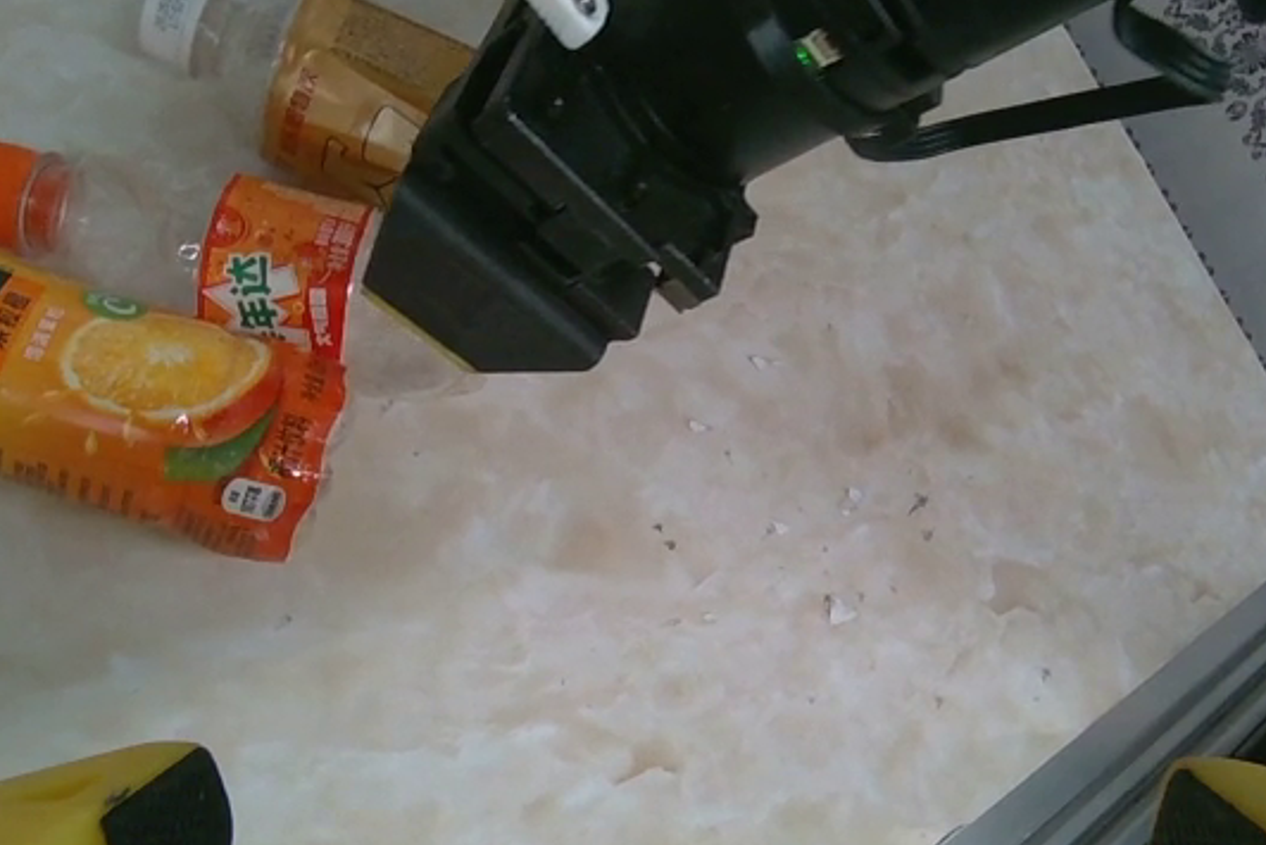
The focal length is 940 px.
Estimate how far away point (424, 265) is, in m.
0.202
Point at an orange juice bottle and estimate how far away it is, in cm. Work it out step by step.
Pixel: (129, 410)
Endpoints: (80, 501), (144, 309)
Size in pixels = sqrt((144 - 80)^2 + (501 - 309)^2) = 202 px
True size: about 5.2 cm
Depth = focal length * true size / size in pixels = 940 * 5.2 / 202 = 24.2 cm
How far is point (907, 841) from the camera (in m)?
0.366
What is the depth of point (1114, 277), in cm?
60.6
